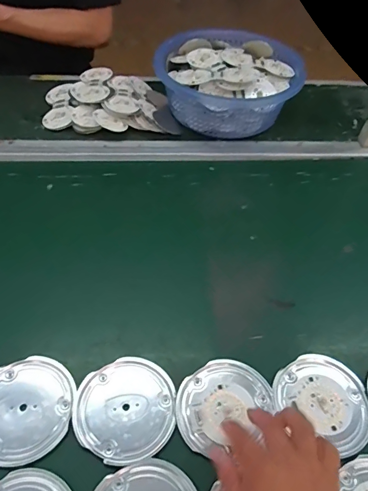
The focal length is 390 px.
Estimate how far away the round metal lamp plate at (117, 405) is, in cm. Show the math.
Edges: (123, 357), (123, 466)
Actual span ≈ 11.7 cm
Apparent span = 466 − 357 = 109 px
Distance = focal length × actual span ÷ apparent span = 390 × 11.7 ÷ 109 = 41.9 cm
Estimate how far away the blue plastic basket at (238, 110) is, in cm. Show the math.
Edges: (154, 71), (306, 72)
Actual span ≈ 29.2 cm
Apparent span = √((306 − 154)² + (72 − 71)²) = 152 px
Distance = focal length × actual span ÷ apparent span = 390 × 29.2 ÷ 152 = 74.9 cm
